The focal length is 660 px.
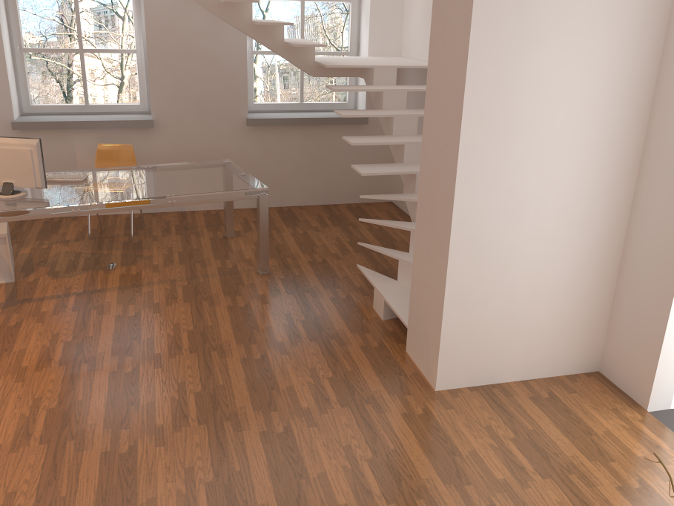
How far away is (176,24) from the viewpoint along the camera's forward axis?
21.3 feet

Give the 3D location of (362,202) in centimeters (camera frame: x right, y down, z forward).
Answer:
(29, -58, 768)

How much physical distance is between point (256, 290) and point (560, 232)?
8.02 ft

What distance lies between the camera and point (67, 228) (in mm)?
6511

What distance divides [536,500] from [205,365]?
2.10 m

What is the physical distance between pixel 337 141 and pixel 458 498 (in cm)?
493

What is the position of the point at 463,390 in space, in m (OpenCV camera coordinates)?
(0.76, 0.82, 3.93)

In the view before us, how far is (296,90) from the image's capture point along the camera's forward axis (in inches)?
359

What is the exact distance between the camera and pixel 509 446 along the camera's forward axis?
3.44 m

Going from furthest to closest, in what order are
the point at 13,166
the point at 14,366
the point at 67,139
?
the point at 67,139
the point at 13,166
the point at 14,366

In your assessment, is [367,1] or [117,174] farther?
[367,1]

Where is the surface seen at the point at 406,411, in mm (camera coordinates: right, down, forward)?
(393, 894, 3709)

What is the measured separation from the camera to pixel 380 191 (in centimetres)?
768

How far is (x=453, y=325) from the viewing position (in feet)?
12.4

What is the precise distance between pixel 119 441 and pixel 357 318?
1.98m

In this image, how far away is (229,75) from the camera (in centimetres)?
680

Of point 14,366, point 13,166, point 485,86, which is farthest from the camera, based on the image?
point 13,166

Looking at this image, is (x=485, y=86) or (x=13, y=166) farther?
(x=13, y=166)

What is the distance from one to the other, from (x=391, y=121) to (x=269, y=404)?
9.53ft

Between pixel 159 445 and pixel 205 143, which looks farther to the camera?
pixel 205 143

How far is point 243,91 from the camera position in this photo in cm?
689

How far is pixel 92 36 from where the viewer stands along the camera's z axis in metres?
8.23

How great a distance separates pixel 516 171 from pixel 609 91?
64 cm
